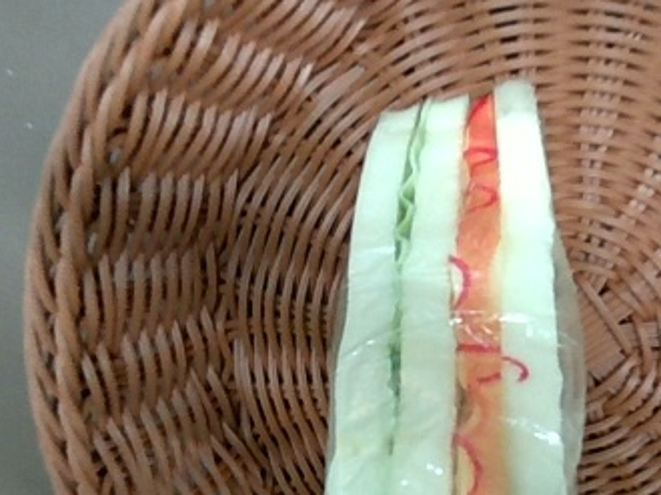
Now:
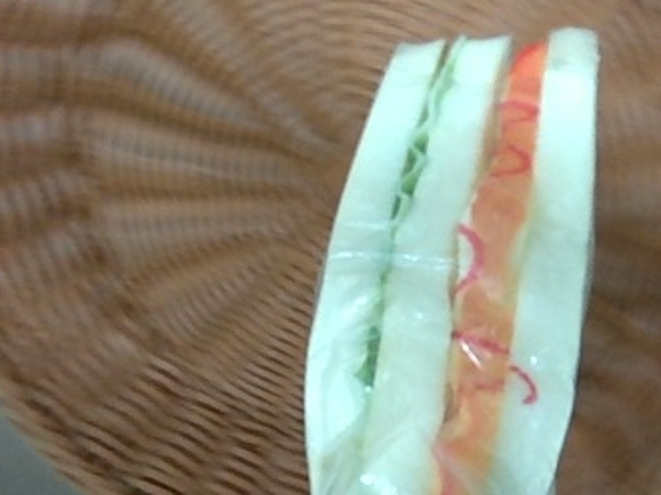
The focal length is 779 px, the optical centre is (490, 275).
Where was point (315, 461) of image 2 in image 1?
moved
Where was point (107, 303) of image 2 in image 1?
[229, 467]
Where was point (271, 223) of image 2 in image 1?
hidden
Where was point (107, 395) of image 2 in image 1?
out of view
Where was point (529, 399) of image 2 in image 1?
moved
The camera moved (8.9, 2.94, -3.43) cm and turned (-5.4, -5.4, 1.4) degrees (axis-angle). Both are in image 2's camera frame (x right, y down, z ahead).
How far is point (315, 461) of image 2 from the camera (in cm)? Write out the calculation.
Same point in image 1: it moved, so can't triangulate
Depth by eye ≈ 13.1 cm
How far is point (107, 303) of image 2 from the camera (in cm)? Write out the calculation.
Same point in image 1: (229, 467)
Lens distortion: small
Corrected for the turn = (229, 467) rotated by (5.4, 5.4, -1.4) degrees = (316, 392)
Shift in x = 316 - 107 = 209 px
Pixels from centre = 316 - 490 = -174 px
Depth = (focal length * move right - pixels from centre * move ahead) / shift = (779 * 8.9 - (-174) * (-3.43)) / 209 = (6933.1 - 596.82) / 209 = 6336.28 / 209 = 30.3 cm
